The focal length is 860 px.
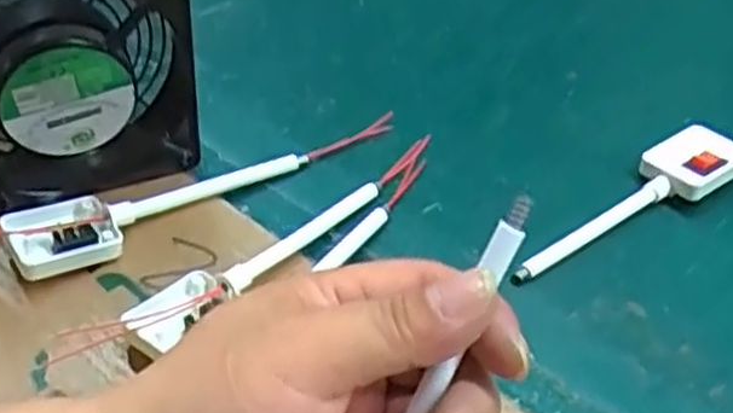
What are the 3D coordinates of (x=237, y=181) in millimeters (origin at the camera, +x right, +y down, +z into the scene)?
(-66, -13, 436)

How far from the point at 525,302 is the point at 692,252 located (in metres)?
0.10

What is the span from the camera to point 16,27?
364mm

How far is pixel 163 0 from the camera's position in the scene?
0.37 metres

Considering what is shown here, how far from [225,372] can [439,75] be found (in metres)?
0.33

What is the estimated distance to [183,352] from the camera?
25.5 centimetres

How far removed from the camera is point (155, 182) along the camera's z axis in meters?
0.43

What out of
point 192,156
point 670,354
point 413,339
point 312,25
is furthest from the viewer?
point 312,25

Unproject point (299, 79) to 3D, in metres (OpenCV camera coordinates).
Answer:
(-0.040, -0.075, 0.504)

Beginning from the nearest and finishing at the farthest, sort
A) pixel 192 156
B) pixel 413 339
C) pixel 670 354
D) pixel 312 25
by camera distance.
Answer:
pixel 413 339 < pixel 670 354 < pixel 192 156 < pixel 312 25

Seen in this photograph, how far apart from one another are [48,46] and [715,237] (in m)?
0.34

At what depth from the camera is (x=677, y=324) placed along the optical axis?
407 millimetres

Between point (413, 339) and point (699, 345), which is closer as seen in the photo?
point (413, 339)

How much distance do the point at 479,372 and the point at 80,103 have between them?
225 mm

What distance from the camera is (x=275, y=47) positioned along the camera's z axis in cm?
52.2

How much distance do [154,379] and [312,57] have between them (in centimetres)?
30.8

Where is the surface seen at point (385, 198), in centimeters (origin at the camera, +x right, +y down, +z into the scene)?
(1.0, -0.4, 44.3)

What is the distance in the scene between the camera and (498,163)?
473mm

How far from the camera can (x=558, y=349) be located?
388mm

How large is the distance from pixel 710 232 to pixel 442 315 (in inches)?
10.27

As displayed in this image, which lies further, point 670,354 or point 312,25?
point 312,25

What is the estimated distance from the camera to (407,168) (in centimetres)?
46.3
